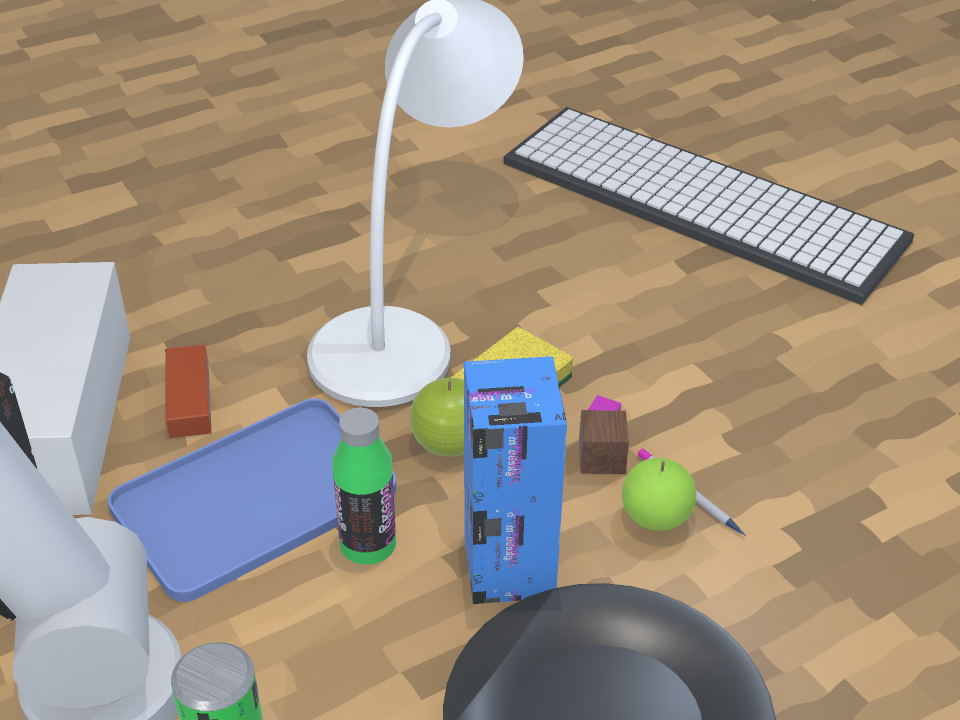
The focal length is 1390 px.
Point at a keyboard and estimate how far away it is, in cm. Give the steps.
Pixel: (714, 203)
Edges: (527, 137), (889, 269)
Size in pixels = sqrt((889 - 527)**2 + (269 - 137)**2) = 385 px
Physical size ~ 43.2 cm
Depth = focal length * physical size / size in pixels = 1390 * 43.2 / 385 = 156.0 cm
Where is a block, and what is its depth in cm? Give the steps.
Pixel: (187, 391)
Edges: (166, 392), (209, 390)
Size in pixels = sqrt((209 - 166)**2 + (392 - 390)**2) = 43 px
Physical size ~ 3.8 cm
Depth = focal length * physical size / size in pixels = 1390 * 3.8 / 43 = 122.8 cm
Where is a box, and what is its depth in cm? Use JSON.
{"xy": [65, 367], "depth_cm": 117.0}
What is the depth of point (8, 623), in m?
1.084
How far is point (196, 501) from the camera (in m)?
1.177
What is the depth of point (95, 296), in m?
1.242
